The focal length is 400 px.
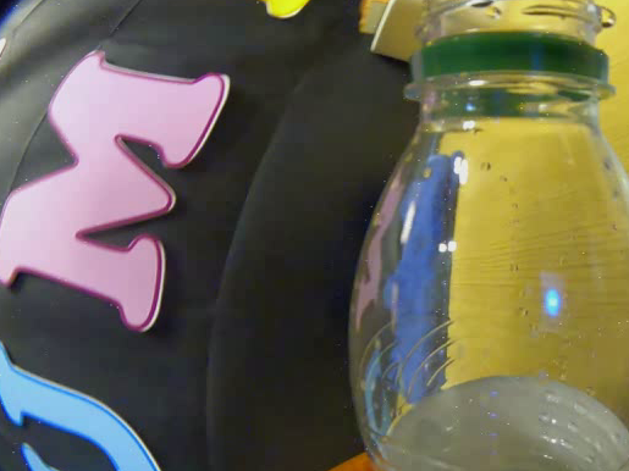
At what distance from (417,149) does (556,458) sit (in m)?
0.075

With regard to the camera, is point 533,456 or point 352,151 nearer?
point 533,456

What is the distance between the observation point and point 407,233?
0.070 meters

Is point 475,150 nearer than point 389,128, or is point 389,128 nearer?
point 475,150

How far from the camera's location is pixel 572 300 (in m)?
0.053

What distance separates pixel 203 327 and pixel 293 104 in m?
0.354

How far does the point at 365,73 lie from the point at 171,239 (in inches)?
14.92

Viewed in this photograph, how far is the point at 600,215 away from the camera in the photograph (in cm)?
5.3

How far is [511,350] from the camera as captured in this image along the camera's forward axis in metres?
0.058

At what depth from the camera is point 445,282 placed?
0.064 m

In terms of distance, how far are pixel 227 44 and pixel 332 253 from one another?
0.387 m

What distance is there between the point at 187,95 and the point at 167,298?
0.961 feet

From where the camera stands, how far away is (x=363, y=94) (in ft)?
1.825

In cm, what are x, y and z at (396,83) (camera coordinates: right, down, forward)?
(10.5, -26.4, 55.5)

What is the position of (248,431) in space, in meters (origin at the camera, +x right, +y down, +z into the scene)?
(-0.114, 0.272, 0.452)

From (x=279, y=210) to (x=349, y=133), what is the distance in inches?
6.32

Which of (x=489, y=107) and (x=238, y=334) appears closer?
(x=489, y=107)

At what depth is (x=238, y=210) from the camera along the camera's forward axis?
1.653ft

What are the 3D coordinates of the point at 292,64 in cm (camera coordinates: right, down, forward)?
(-5.9, -28.2, 54.2)

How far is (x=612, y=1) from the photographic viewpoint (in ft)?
0.578

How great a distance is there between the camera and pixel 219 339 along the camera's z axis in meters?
0.469
